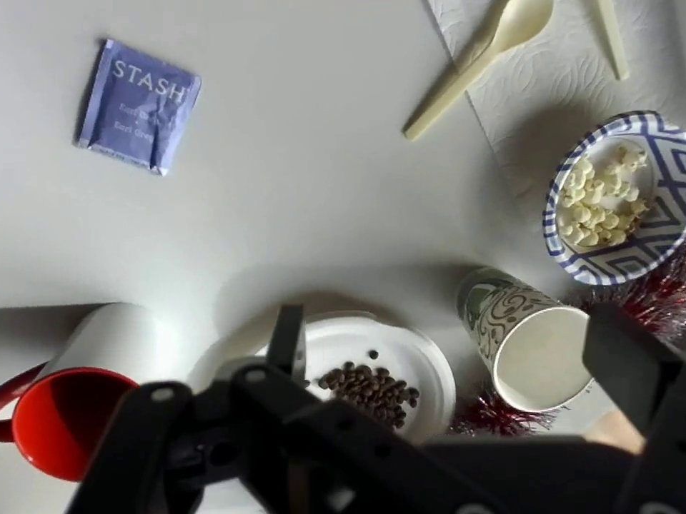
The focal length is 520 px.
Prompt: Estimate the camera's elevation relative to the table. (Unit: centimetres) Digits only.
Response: 40.9

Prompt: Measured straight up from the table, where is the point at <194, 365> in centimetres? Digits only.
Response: 0.0

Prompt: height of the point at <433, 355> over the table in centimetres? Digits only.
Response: 2.1

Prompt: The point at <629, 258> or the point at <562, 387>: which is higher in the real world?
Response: point at <562, 387>

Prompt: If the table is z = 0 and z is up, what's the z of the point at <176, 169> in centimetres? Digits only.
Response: 0.0

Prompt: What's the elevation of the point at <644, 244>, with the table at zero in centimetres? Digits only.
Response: 3.6

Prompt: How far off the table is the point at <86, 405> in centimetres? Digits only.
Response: 5.7

